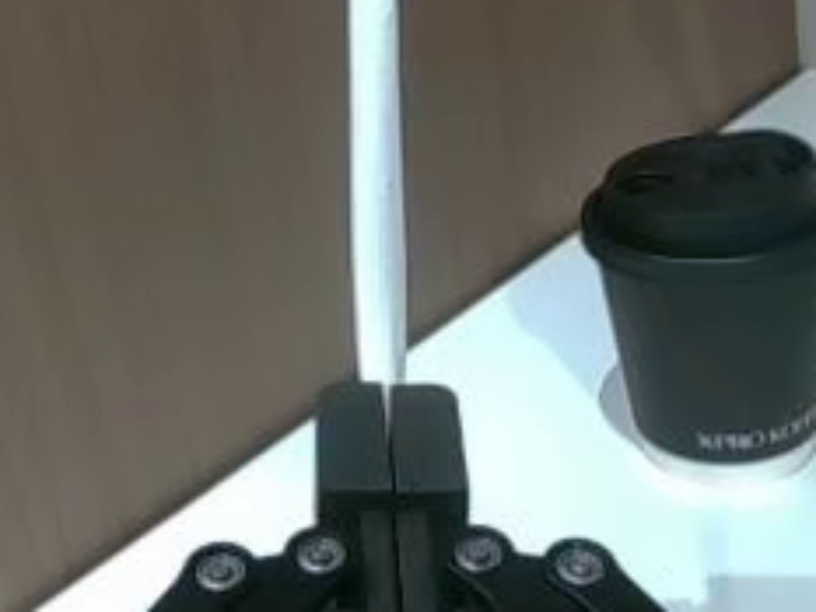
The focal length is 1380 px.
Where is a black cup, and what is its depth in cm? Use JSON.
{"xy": [719, 302], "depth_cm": 43.3}
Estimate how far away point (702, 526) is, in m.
0.457
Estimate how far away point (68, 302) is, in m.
0.472
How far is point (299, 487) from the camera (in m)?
0.530
